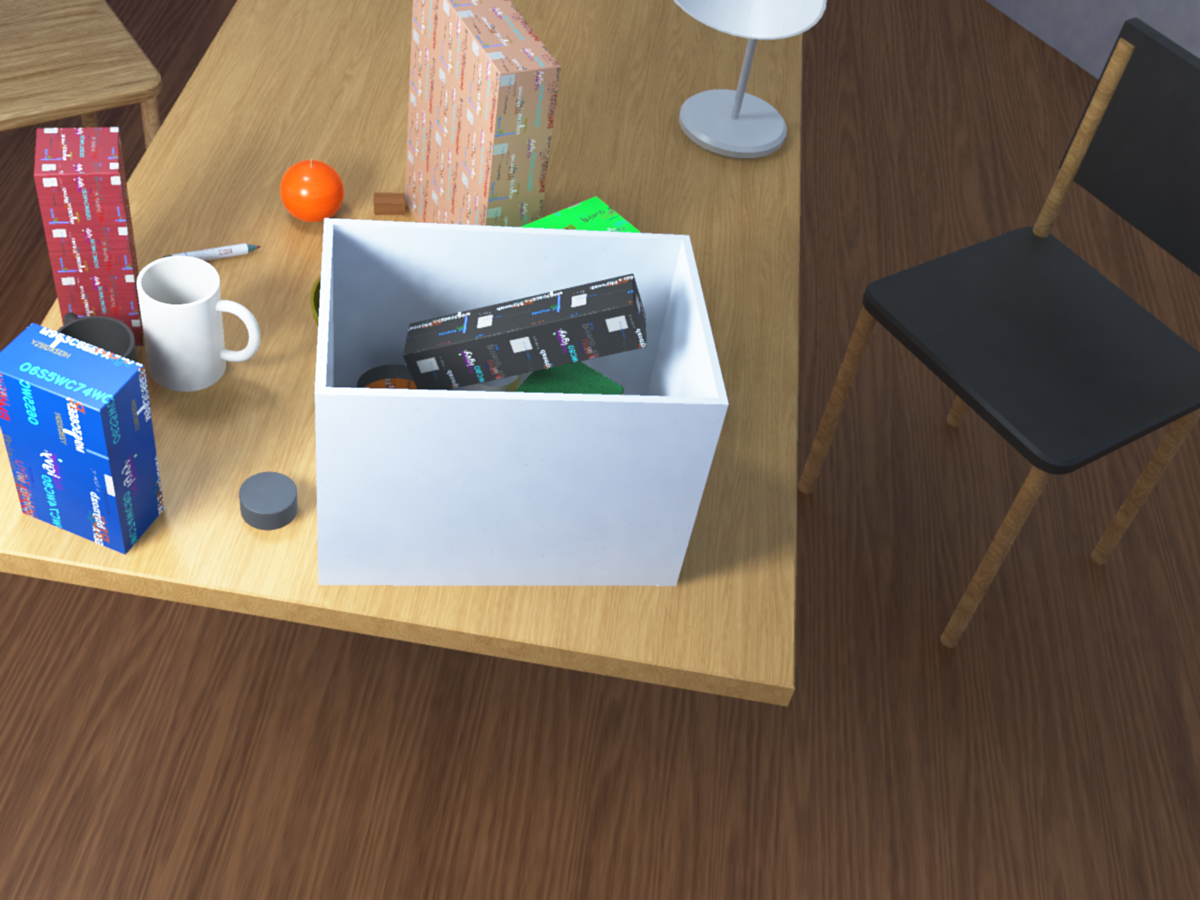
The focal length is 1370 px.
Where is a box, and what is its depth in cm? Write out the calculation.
Location: (526, 334)
Edge pixels: (406, 362), (643, 309)
Apparent size = √((643 - 406)² + (362 - 309)²) = 243 px
True size ≈ 19.4 cm
Distance = focal length · true size / apparent size = 1370 · 19.4 / 243 = 109.4 cm
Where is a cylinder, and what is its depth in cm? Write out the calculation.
Location: (268, 500)
Edge pixels: (239, 501), (297, 501)
Apparent size = 297 - 239 = 58 px
True size ≈ 4.7 cm
Distance = focal length · true size / apparent size = 1370 · 4.7 / 58 = 111.0 cm
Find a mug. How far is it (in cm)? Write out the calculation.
Location: (188, 329)
Edge pixels: (191, 257), (209, 385)
Apparent size = √((209 - 191)² + (385 - 257)²) = 129 px
True size ≈ 11.7 cm
Distance = focal length · true size / apparent size = 1370 · 11.7 / 129 = 124.3 cm
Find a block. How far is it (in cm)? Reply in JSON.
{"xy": [389, 203], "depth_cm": 145.5}
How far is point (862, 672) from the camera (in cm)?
221.0
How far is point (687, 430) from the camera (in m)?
1.031
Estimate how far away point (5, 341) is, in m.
2.452
